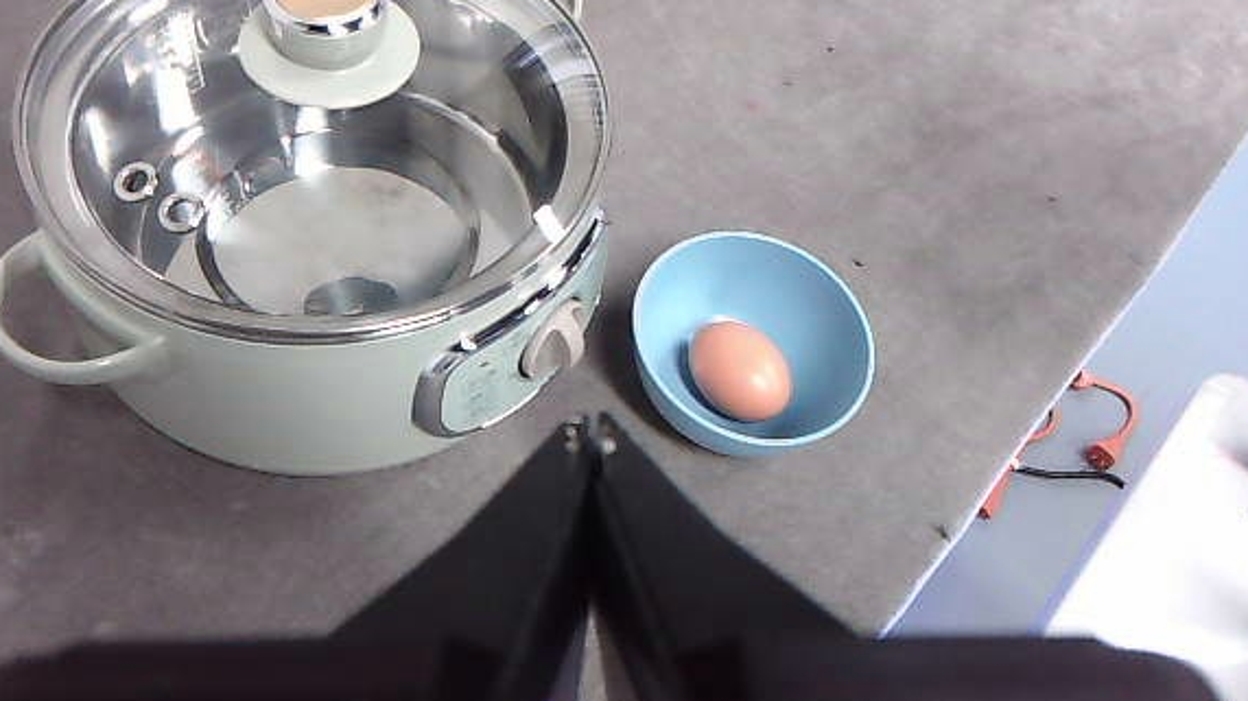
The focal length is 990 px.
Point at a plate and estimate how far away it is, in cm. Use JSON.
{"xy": [818, 322], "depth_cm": 51.2}
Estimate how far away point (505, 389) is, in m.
0.427
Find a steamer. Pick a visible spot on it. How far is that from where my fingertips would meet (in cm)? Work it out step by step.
Where the fingertips would meet: at (588, 446), depth: about 13.3 cm
Steamer: at (291, 378), depth: about 37.1 cm
Forward = object depth - fingertip depth = 37.1 - 13.3 = 23.8 cm
Right of the fingertips: about -11.1 cm
Down from the fingertips: about 2.3 cm
Distance = sqrt(forward^2 + right^2 + down^2) = sqrt(23.8^2 + (-11.1)^2 + 2.3^2) = 26.4 cm
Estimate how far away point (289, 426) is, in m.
0.402
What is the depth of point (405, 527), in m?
0.457
